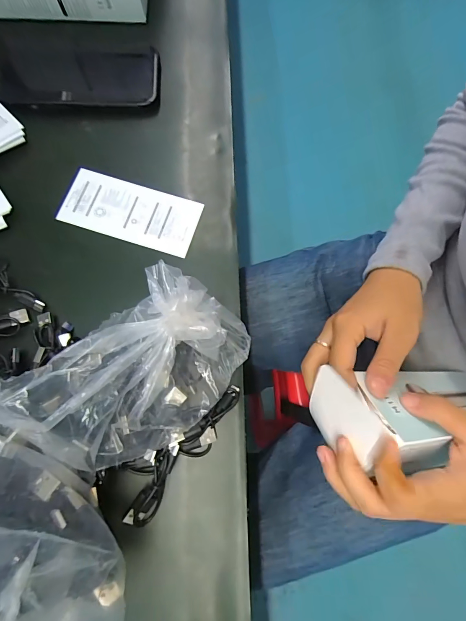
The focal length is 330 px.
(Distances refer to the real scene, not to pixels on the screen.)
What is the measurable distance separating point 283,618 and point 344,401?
3.246 ft

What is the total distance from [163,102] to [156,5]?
6.05 inches

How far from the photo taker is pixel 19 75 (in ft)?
1.350

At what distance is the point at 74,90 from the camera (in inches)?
17.14

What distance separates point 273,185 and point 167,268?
1.901 m

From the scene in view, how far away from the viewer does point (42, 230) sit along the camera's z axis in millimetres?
295

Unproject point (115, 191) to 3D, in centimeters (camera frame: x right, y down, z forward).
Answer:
(-10.7, -10.9, 30.5)

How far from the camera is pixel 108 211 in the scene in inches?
11.82

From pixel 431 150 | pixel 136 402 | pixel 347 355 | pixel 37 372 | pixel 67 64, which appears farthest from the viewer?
pixel 67 64

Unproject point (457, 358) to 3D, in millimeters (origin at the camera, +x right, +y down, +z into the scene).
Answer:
(218, 47, 324)

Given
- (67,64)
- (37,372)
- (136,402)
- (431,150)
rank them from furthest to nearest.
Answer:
1. (67,64)
2. (431,150)
3. (136,402)
4. (37,372)

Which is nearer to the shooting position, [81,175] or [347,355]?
[347,355]

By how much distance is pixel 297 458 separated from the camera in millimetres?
472

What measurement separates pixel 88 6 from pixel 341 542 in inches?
25.95

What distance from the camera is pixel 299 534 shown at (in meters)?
0.428

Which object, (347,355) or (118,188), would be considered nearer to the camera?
(347,355)

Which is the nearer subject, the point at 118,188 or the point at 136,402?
the point at 136,402

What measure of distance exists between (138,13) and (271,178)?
1.643 m

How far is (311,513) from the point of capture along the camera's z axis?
16.59 inches

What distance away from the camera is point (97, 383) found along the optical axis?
19.2 centimetres

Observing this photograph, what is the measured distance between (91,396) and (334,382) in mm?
156

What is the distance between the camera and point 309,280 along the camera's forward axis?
0.426 metres

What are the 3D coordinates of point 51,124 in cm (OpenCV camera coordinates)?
(-17.3, -17.7, 31.8)
